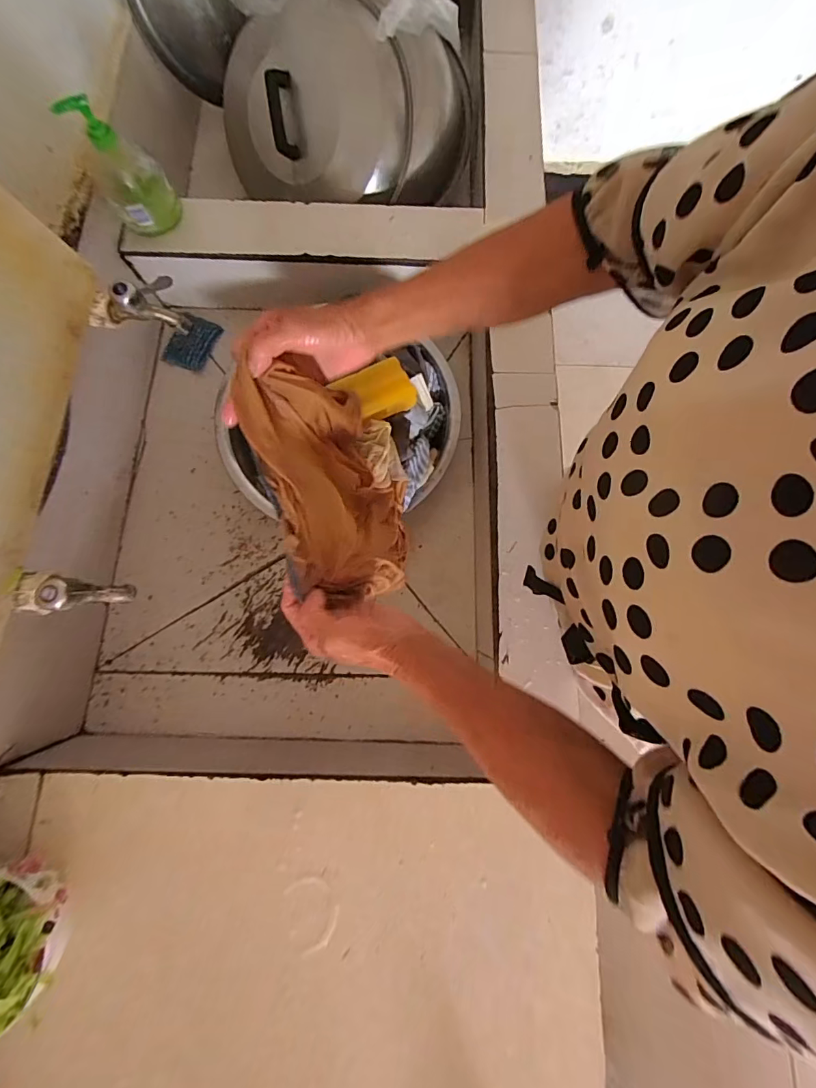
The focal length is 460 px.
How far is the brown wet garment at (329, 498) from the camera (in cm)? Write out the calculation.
Opposite edges: (290, 358), (371, 597)
Actual span ≈ 26.3 cm
Span in pixels = √((371 - 290)² + (597 - 358)²) = 252 px
Distance from the camera = focal length · actual span / span in pixels = 460 · 26.3 / 252 = 48.0 cm
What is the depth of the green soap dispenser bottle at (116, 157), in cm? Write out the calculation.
Opposite edges: (78, 93), (166, 234)
Actual span ≈ 22.0 cm
Span in pixels = √((166 - 78)² + (234 - 93)²) = 166 px
Distance from the camera = focal length · actual span / span in pixels = 460 · 22.0 / 166 = 61.0 cm
